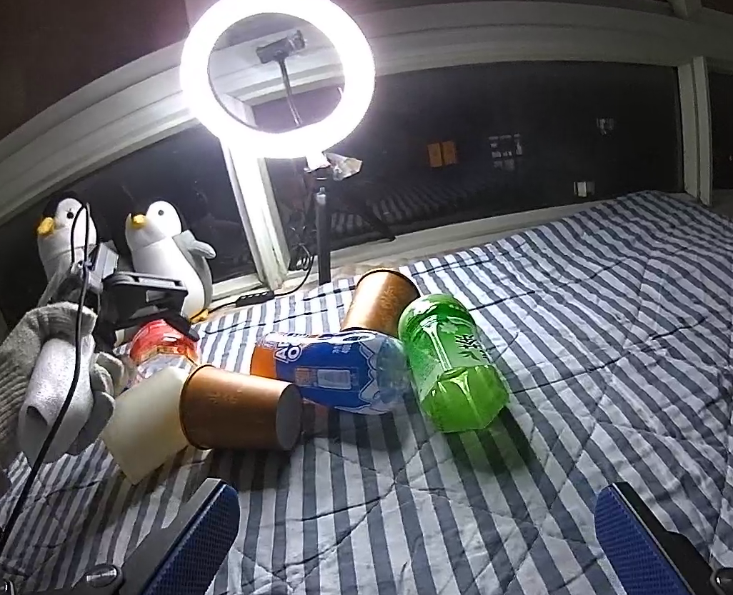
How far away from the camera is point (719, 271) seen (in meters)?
0.389

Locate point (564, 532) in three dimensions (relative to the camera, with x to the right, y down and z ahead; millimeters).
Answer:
(109, 130, 204)

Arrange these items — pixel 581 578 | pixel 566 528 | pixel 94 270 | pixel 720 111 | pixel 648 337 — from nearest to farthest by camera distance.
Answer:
pixel 581 578 < pixel 566 528 < pixel 94 270 < pixel 648 337 < pixel 720 111

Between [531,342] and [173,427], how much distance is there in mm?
336

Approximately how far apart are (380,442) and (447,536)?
10.4cm

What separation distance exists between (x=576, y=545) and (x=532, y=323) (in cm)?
26.4

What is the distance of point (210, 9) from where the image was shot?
1.445 feet

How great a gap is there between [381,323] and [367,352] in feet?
0.238

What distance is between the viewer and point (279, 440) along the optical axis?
0.315 meters

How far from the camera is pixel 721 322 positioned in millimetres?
334

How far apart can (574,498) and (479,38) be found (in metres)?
0.687

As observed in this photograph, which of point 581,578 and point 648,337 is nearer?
point 581,578

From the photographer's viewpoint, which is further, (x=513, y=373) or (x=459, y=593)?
(x=513, y=373)

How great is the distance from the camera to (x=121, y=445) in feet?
1.015

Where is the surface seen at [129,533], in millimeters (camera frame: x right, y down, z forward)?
(-195, 177, 277)

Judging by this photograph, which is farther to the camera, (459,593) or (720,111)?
(720,111)

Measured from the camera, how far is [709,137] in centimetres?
68.3

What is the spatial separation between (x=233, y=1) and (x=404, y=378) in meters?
0.478

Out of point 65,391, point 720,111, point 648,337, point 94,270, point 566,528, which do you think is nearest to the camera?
point 566,528

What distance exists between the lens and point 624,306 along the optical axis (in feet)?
1.334

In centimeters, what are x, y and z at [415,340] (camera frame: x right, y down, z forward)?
(3.9, 3.4, 35.1)

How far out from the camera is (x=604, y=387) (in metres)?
0.310

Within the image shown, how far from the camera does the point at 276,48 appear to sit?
1.854 feet
